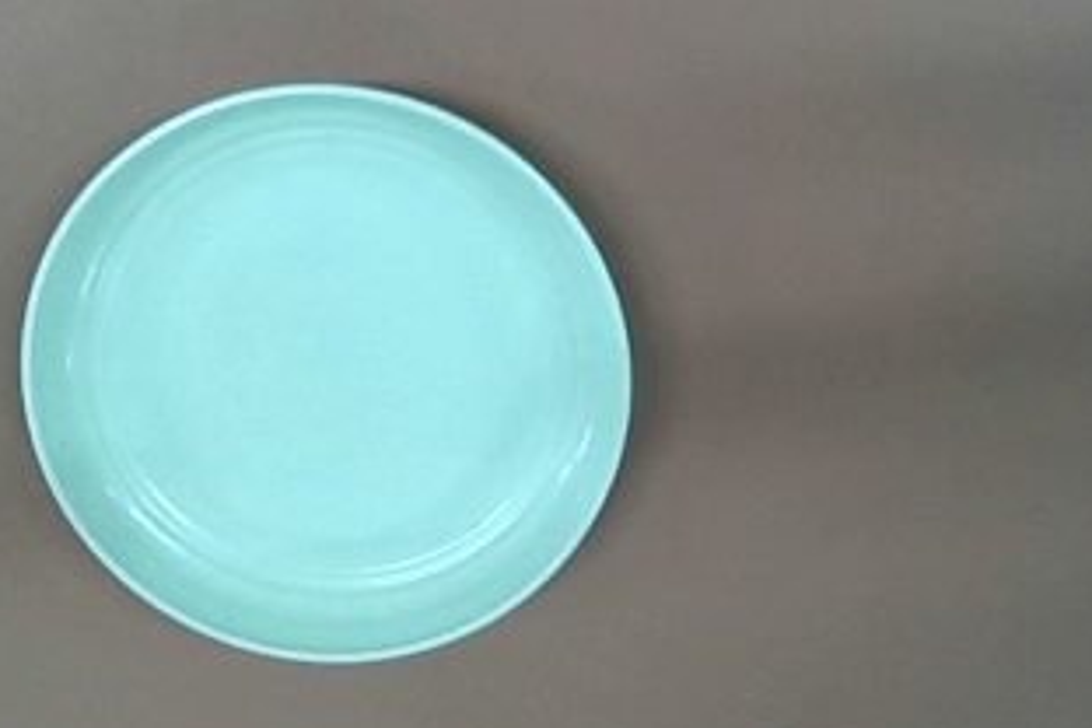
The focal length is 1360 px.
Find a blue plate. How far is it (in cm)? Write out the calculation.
Pixel: (330, 341)
Endpoints: (22, 372), (628, 372)
Size in pixels = 628 - 22 = 606 px
True size ~ 19.8 cm
Distance from the camera = focal length * true size / size in pixels = 1360 * 19.8 / 606 = 44.4 cm
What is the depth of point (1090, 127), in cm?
43.8
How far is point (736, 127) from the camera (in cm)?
44.1
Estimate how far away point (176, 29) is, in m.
0.437
